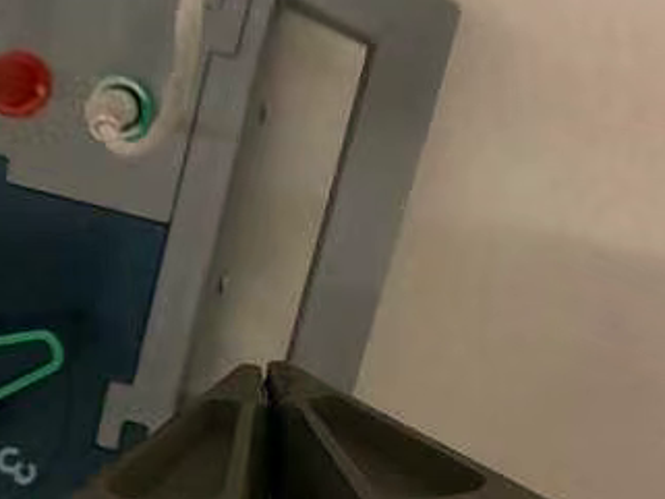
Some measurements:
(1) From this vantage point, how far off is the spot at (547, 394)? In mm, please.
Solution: 229
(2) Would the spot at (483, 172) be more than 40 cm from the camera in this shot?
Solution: no
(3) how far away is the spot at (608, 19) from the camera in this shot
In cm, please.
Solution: 21.8
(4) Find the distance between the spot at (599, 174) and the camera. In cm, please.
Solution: 22.3
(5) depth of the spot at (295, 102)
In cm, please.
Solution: 19.4
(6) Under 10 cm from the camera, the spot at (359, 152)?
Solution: no
